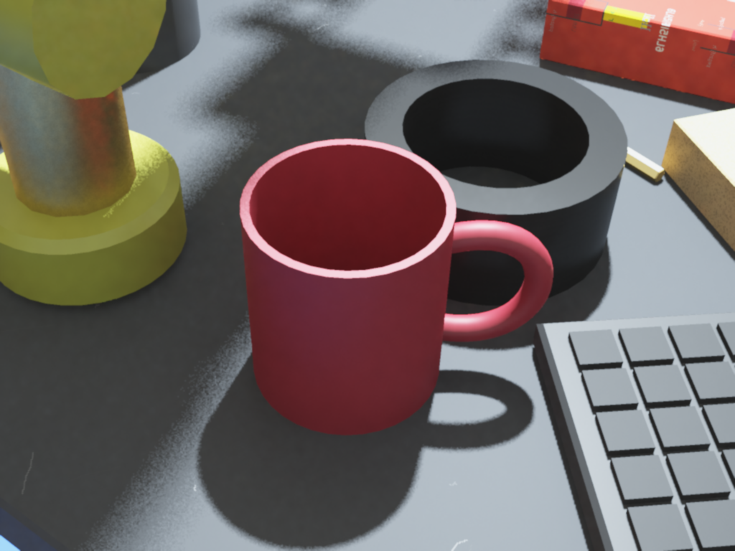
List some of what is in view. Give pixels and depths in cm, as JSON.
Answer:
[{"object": "mug", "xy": [367, 319], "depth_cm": 31.8}]

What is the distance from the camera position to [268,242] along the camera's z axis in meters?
0.362

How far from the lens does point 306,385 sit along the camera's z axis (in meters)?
0.343

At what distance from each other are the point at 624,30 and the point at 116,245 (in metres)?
0.283

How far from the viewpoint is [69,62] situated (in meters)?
0.328

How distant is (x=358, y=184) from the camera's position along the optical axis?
1.198 ft

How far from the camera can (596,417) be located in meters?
0.346

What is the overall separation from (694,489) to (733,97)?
0.258m

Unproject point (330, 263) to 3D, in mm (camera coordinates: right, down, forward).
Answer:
(-14, -5, 392)

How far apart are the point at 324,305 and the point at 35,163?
132mm

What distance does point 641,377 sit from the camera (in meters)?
0.358

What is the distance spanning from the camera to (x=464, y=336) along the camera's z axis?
1.205 ft

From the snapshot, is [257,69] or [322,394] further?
[257,69]

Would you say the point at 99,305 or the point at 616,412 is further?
the point at 99,305

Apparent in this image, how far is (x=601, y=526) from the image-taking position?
1.044 feet

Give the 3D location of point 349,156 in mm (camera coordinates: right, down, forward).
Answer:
(-6, -42, 357)

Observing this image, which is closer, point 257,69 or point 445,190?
point 445,190

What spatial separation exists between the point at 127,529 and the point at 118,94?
15.8cm
